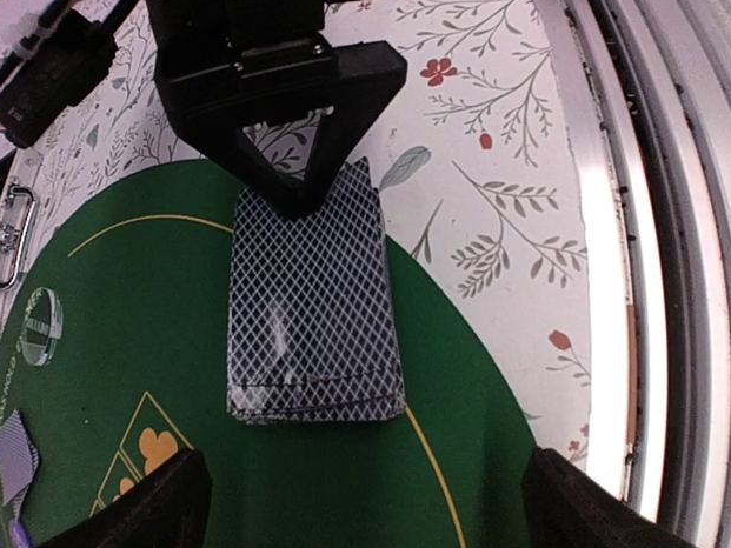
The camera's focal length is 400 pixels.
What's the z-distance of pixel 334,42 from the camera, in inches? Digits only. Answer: 8.2
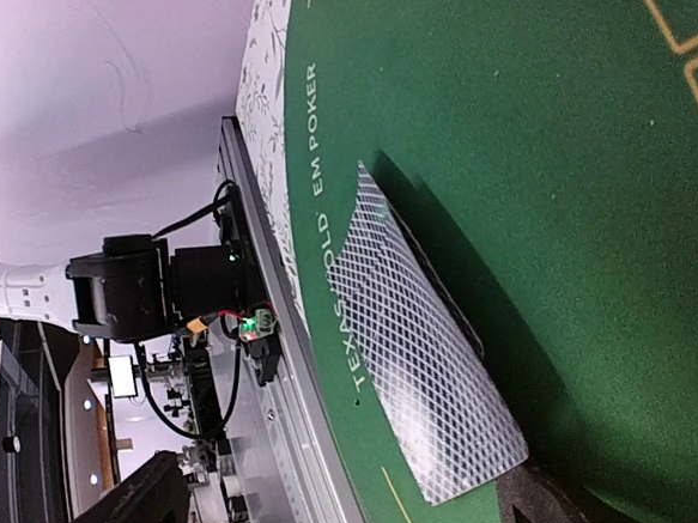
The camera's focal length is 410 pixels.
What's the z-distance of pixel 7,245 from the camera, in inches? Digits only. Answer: 18.8
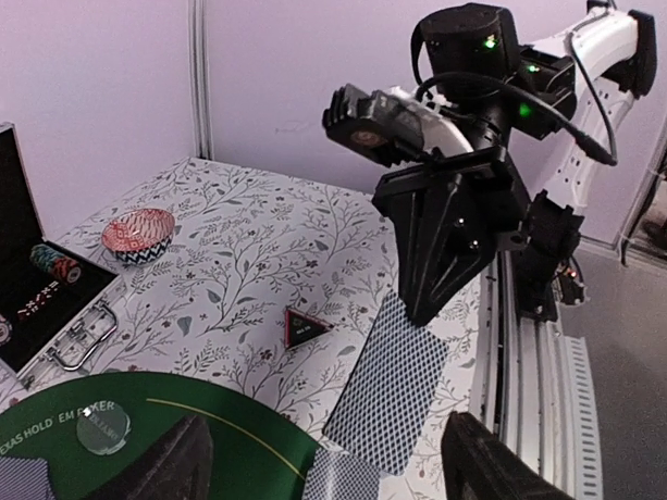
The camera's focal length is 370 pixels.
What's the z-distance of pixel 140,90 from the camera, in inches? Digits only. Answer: 25.3
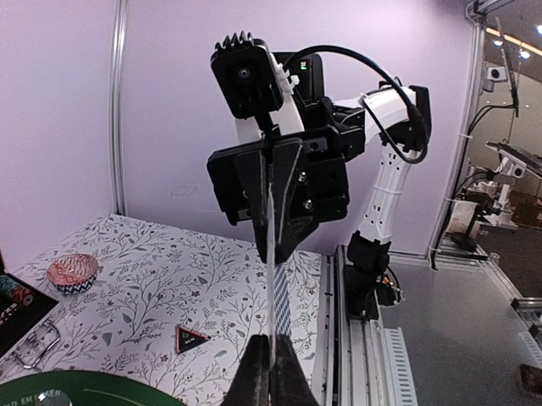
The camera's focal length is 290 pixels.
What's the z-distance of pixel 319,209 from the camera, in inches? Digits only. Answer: 8.3
